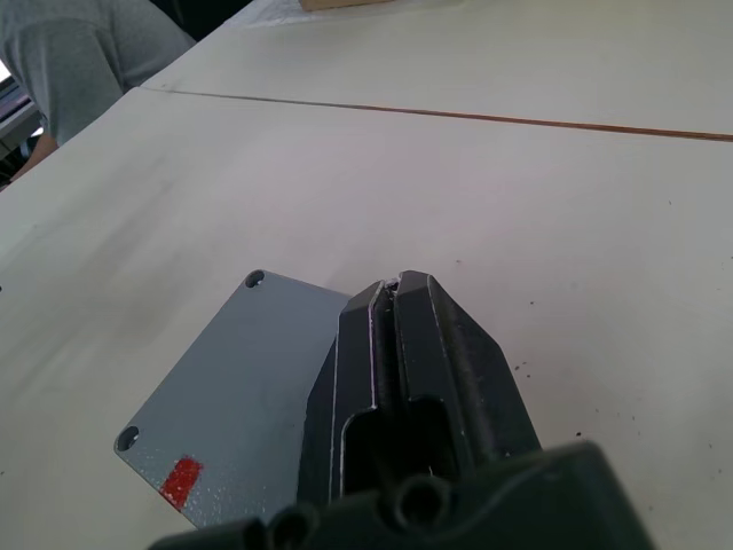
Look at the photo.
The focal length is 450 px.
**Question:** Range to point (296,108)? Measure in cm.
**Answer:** 35.3 cm.

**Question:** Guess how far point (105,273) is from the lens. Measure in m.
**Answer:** 0.305 m.

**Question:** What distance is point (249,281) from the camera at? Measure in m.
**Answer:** 0.146 m.

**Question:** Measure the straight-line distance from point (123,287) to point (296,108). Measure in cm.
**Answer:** 18.3 cm.

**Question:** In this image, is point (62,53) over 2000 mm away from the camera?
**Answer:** No.

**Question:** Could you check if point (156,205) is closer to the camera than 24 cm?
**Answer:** No.

